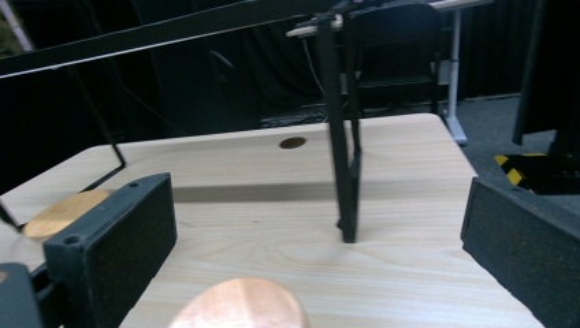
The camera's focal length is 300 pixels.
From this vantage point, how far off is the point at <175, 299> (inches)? 10.3 in
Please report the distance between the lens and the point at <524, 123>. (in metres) 1.127 m
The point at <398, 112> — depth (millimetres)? 2134 mm
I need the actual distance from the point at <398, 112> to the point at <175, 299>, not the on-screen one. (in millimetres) 2128 mm
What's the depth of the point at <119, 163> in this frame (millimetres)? 570 mm
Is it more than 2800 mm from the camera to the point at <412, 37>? Nope
